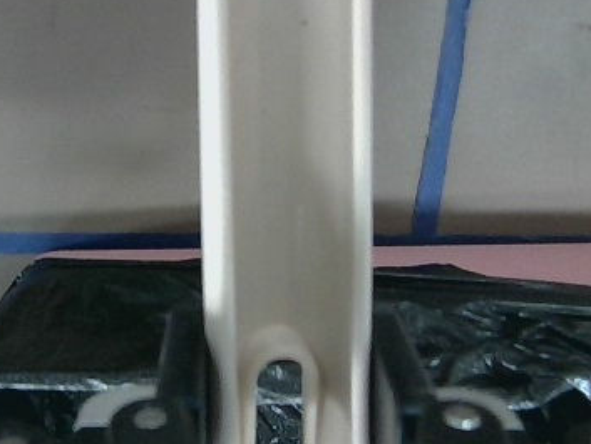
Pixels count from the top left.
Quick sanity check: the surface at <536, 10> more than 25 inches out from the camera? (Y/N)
N
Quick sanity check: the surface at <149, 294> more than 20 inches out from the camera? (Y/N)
N
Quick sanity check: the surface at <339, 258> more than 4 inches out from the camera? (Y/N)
Y
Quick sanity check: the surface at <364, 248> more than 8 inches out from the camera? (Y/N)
N
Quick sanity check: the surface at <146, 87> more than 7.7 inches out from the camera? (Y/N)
Y
